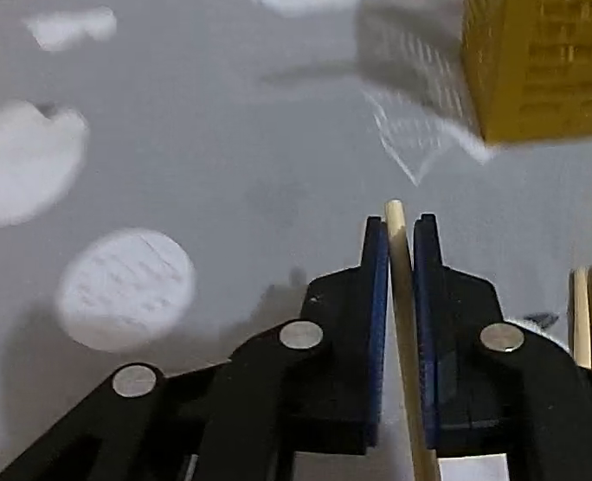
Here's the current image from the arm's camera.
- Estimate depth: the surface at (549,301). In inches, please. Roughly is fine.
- Approximately 7 inches.
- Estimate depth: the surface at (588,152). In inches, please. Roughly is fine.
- Approximately 9 inches.
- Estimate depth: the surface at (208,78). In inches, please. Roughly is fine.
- Approximately 11 inches.
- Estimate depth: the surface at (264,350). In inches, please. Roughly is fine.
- Approximately 3 inches.
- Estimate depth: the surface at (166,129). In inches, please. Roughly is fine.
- Approximately 11 inches.
